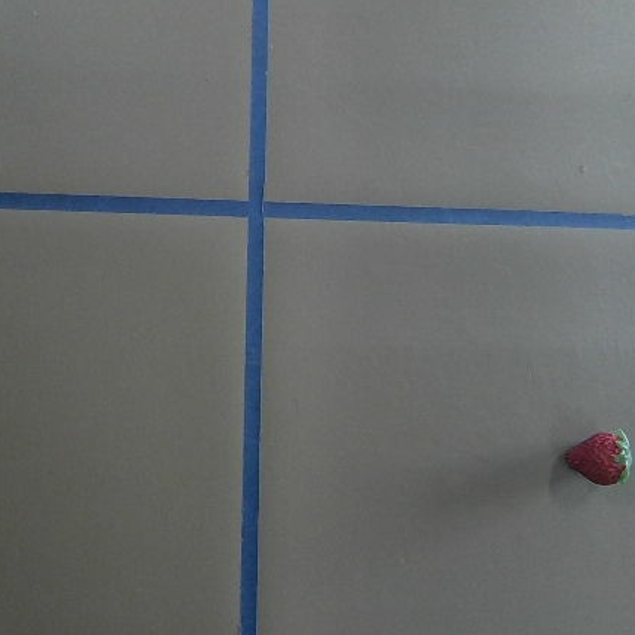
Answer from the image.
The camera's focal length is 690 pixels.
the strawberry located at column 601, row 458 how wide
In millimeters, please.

Approximately 35 mm.

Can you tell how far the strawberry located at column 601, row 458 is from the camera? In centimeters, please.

Approximately 40.6 cm.

